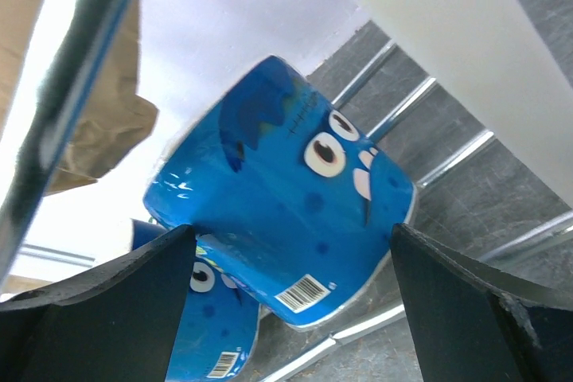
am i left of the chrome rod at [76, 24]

nope

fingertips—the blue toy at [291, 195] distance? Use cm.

about 1.6 cm

